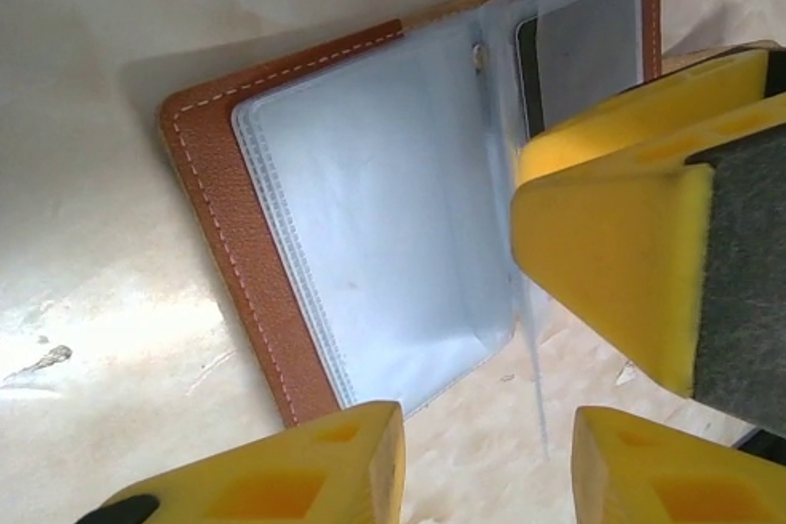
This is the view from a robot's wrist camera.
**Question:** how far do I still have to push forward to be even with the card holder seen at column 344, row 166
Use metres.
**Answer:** That'd be 0.068 m.

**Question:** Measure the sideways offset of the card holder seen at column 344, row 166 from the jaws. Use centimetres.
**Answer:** Probably 3.4 cm to the left.

